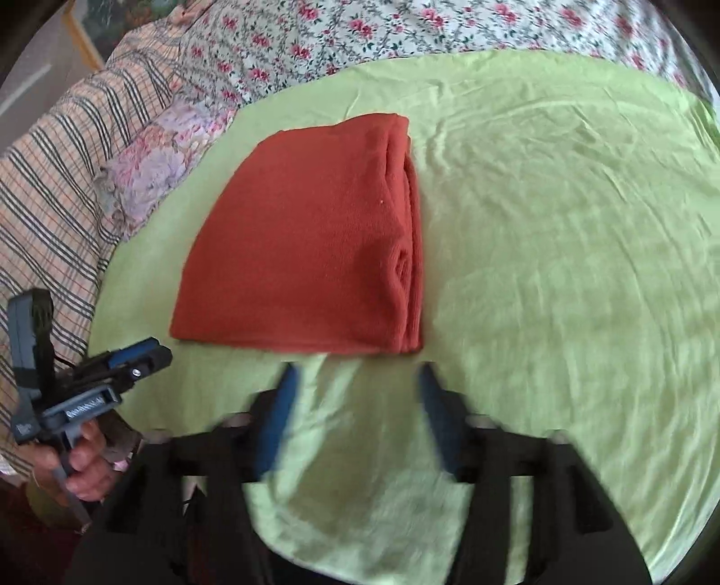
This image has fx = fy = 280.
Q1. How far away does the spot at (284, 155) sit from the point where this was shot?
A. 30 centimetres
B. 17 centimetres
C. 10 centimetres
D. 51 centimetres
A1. A

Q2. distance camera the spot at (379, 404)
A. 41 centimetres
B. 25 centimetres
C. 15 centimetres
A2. C

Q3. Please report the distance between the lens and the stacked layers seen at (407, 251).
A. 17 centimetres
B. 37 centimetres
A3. A

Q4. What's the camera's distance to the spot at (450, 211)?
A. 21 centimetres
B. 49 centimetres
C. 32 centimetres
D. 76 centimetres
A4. A

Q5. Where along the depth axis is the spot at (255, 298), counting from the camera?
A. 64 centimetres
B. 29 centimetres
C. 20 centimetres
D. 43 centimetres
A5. C

